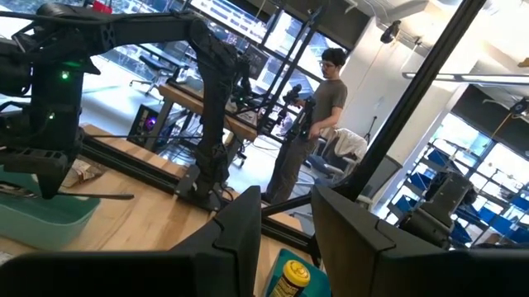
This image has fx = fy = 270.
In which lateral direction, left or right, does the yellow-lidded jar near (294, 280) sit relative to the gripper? right
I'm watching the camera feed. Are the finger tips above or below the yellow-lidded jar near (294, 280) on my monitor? above
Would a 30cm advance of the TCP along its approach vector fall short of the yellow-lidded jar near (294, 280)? no
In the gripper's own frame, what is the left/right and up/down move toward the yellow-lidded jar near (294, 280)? 3.7cm right, then 30.6cm down
